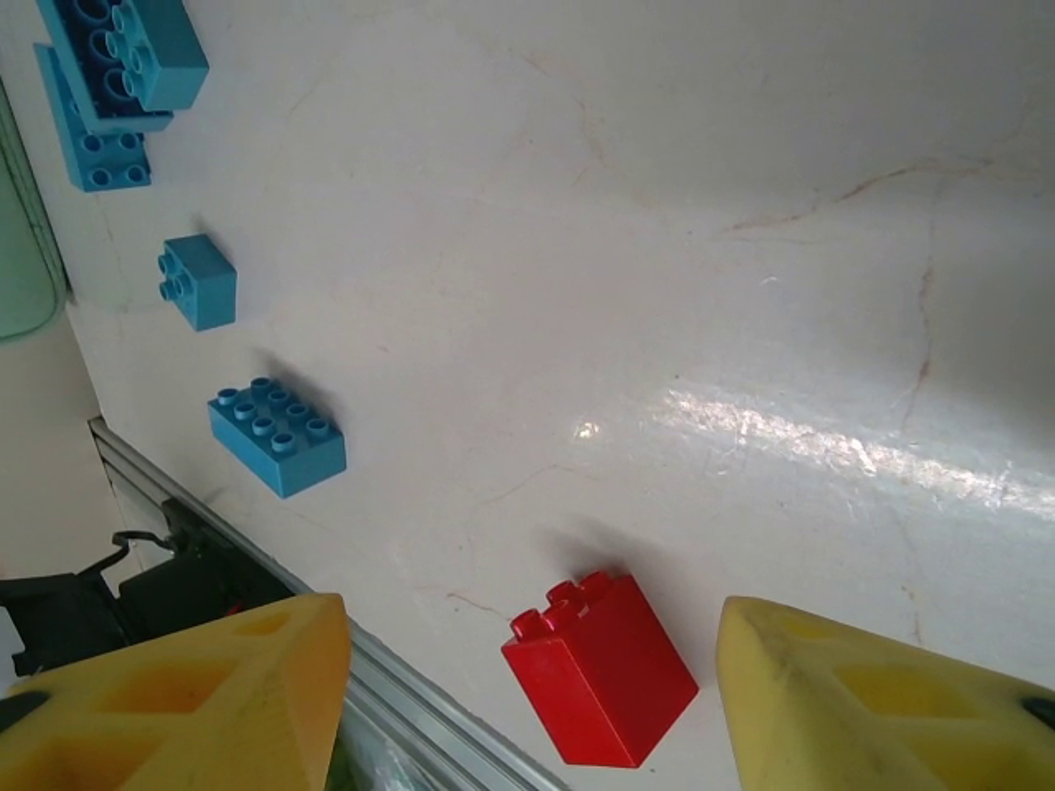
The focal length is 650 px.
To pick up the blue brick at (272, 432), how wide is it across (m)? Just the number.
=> 0.036
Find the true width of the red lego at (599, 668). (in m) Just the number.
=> 0.043
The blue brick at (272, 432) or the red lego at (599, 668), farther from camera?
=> blue brick
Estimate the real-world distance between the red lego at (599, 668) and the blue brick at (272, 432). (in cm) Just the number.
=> 17.7
